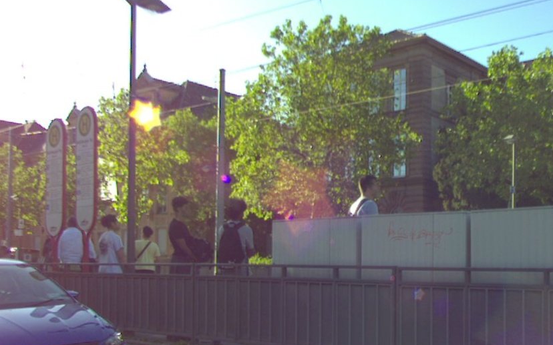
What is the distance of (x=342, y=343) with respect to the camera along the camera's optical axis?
247 inches

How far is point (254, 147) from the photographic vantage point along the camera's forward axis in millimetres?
36302

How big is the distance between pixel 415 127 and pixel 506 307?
1592 inches

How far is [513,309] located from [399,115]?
4171cm

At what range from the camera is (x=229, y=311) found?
7.41m

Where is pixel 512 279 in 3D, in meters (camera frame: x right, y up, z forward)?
(1.95, -0.85, 5.28)

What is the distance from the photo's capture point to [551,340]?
486cm

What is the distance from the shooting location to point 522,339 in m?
5.03

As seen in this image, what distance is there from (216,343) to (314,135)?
2697 cm

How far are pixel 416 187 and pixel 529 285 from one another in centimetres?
3982

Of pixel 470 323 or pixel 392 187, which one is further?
pixel 392 187

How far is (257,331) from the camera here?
7.05 meters

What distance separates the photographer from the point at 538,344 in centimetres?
496

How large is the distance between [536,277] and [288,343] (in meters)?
2.68

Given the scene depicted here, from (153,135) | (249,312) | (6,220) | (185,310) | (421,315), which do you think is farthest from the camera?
(6,220)

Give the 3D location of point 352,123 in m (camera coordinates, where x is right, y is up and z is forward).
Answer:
(4.59, 2.82, 39.88)

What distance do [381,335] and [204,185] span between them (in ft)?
166

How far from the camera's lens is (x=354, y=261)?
6.40m

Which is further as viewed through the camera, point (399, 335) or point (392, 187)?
point (392, 187)

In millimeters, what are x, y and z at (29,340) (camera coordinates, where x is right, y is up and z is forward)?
(-2145, -1437, 5985)

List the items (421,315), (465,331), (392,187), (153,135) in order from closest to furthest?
(465,331)
(421,315)
(153,135)
(392,187)

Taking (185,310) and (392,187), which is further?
(392,187)

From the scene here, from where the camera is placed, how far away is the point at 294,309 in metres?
6.82
